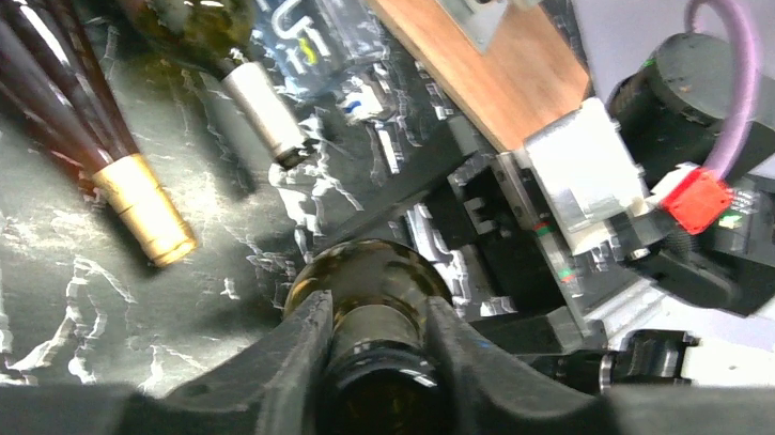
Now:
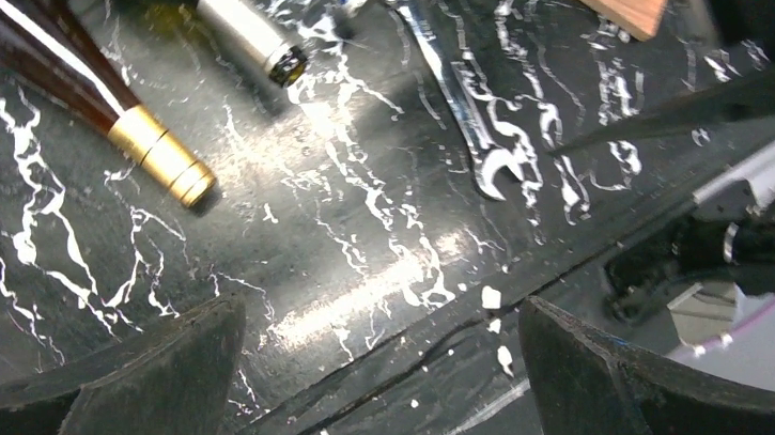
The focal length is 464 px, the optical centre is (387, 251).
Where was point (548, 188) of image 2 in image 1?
[471, 305]
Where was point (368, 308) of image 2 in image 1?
hidden
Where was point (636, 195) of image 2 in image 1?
hidden
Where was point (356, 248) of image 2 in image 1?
hidden
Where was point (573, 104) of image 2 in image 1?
hidden
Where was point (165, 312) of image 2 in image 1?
[84, 383]
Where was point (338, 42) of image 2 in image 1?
[321, 141]
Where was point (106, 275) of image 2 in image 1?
[21, 330]
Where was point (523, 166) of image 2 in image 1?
[454, 281]
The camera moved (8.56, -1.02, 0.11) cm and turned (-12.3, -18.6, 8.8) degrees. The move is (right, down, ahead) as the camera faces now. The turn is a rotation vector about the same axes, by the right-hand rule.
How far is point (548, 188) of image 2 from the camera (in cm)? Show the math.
In image 1: (471, 305)
Lens distortion: small
Corrected for the turn = (471, 305) rotated by (12.3, 18.6, -8.8) degrees = (643, 177)
Disparity in x = 643 - 548 = 95 px
Pixels from centre = 643 - 387 = 256 px
Depth = (focal length × move right - pixels from centre × move ahead) / disparity = (464 × 8.56 - 256 × 0.11) / 95 = (3971.84 - 28.16) / 95 = 3943.68 / 95 = 41.5 cm
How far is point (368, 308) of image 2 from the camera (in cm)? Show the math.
In image 1: hidden, so can't triangulate
Depth by eye ≈ 37.3 cm
